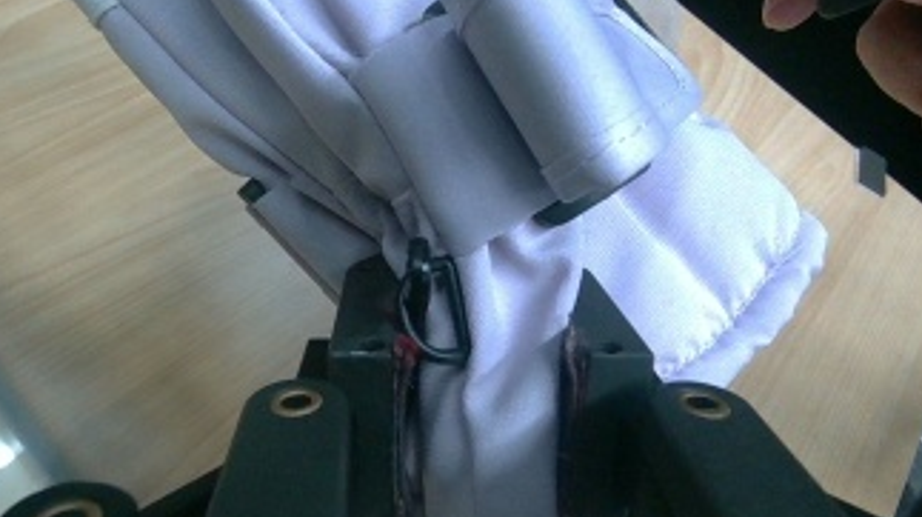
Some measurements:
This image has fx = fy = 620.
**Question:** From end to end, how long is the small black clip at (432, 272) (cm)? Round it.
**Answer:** approx. 2 centimetres

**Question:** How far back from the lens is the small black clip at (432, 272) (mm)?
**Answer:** approx. 89 millimetres

